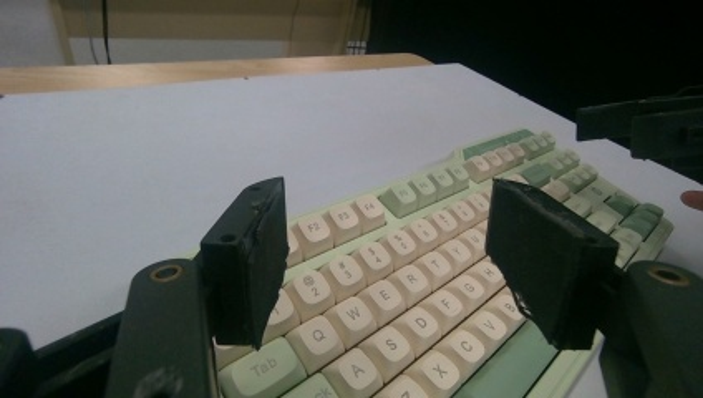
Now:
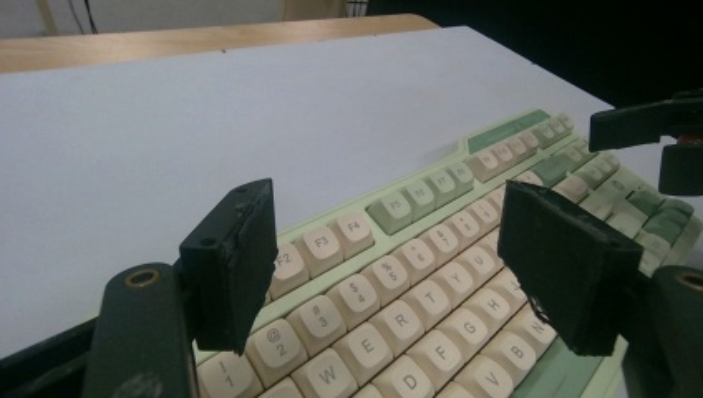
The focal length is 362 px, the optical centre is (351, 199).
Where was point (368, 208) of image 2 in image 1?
[359, 205]
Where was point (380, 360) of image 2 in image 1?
[365, 326]
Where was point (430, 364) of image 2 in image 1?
[411, 333]
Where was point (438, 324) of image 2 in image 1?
[420, 302]
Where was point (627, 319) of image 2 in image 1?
on the gripper
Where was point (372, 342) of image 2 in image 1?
[358, 311]
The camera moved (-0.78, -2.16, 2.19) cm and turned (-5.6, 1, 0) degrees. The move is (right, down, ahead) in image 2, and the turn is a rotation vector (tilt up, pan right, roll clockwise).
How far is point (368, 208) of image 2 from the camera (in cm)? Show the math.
Match in image 1: (359, 205)
Lens distortion: small
Corrected for the turn = (359, 205) rotated by (5.6, -1, 0) degrees = (353, 170)
Disparity in y = 170 - 208 = -38 px
Pixels from centre = 170 - 199 = -29 px
Depth = (focal length × move down - pixels from centre × move ahead) / disparity = (362 × (-2.16) - (-29) × 2.19) / (-38) = (-781.92 - (-63.51)) / (-38) = -718.41 / (-38) = 18.9 cm
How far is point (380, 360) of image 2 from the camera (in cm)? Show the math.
Match in image 1: (365, 326)
Lens distortion: small
Corrected for the turn = (365, 326) rotated by (5.6, -1, 0) degrees = (358, 287)
Disparity in y = 287 - 360 = -73 px
Pixels from centre = 287 - 199 = 88 px
Depth = (focal length × move down - pixels from centre × move ahead) / disparity = (362 × (-2.16) - 88 × 2.19) / (-73) = (-781.92 - 192.72) / (-73) = -974.64 / (-73) = 13.4 cm
